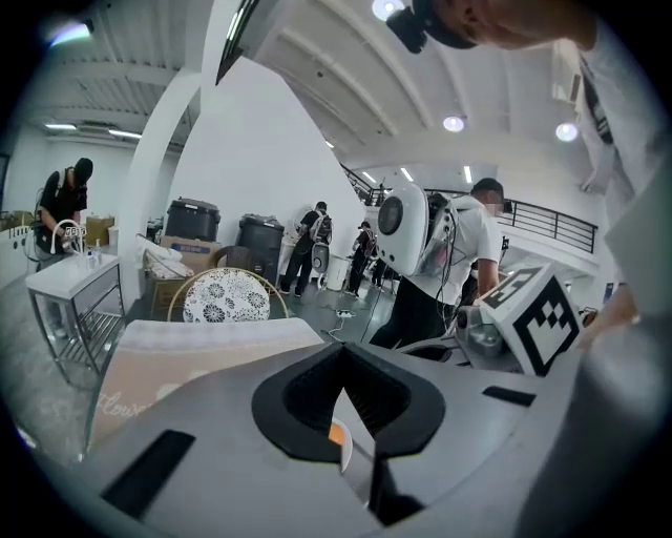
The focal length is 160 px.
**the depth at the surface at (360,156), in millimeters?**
Roughly 6086 millimeters

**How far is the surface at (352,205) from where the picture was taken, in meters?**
Roughly 3.552 meters

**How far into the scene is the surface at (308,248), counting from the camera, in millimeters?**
Roughly 2154 millimeters

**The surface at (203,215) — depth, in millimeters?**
Roughly 1312 millimeters

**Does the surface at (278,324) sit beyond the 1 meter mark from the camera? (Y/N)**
N

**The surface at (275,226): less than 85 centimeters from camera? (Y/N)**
N

